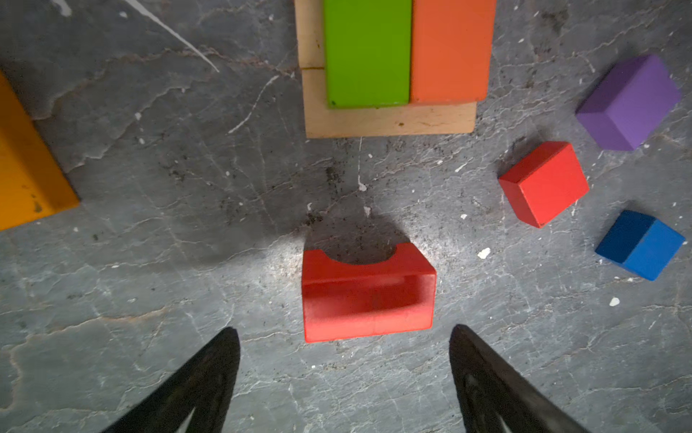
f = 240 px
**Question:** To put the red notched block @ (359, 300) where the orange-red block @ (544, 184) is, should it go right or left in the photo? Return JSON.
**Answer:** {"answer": "right"}

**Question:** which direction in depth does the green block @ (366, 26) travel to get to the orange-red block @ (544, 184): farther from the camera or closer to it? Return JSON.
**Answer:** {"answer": "farther"}

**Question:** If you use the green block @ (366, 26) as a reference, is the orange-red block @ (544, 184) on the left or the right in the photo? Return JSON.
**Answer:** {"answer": "right"}

